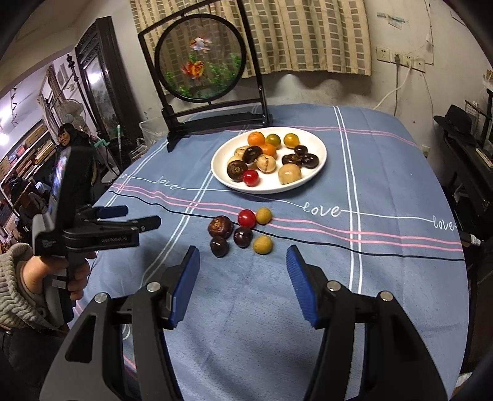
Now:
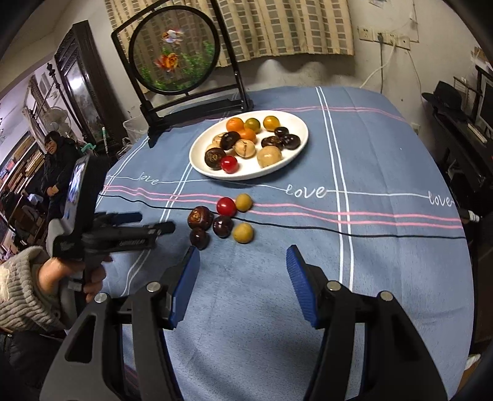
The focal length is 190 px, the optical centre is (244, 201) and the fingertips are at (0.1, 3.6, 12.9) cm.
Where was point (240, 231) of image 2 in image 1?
[260, 243]
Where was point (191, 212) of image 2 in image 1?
[212, 221]
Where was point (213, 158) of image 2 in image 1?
[236, 170]
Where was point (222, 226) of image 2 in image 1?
[243, 237]
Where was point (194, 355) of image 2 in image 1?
[209, 356]
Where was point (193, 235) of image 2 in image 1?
[214, 243]
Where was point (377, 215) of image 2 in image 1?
[385, 235]
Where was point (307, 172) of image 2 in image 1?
[324, 192]
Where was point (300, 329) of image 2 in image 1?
[311, 336]
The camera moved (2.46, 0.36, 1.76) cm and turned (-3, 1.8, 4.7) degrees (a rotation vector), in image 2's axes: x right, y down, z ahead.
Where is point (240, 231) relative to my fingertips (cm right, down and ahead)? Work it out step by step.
Same point in image 1: (260, 243)
Lens distortion: small
Corrected for the turn = (260, 243) rotated by (3, -1.8, -4.7) degrees = (257, 231)
Parallax in x = 257 − 240 = 17 px
Pixels from centre = 257 − 244 = 13 px
Depth = (focal length × move right − pixels from centre × move ahead) / parallax = (190 × 2.46 − 13 × 1.76) / 17 = (467.4 − 22.88) / 17 = 444.52 / 17 = 26.1 cm
Right of the camera = (x − centre x) × depth / focal length = (240 − 244) × 26.1 / 190 = -0.5 cm
Down from the camera = (y − centre y) × depth / focal length = (231 − 201) × 26.1 / 190 = 4.1 cm
From the fingertips = (right, down, depth) − fingertips = (-0.5, 4.1, 26.1) − (0.1, 3.6, 12.9) = (-0.6, 0.5, 13.2) cm
Is that point where the fingertips would close? no
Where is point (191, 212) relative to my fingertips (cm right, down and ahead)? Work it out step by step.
Same point in image 1: (212, 221)
Lens distortion: too large to triangulate
Estimated depth ≈ 29.8 cm
Right of the camera ≈ -8.5 cm
Down from the camera ≈ 1.8 cm
From the fingertips = (right, down, depth) − fingertips = (-8.5, 1.8, 29.8) − (0.1, 3.6, 12.9) = (-8.6, -1.8, 16.9) cm
Is that point where the fingertips would close? no
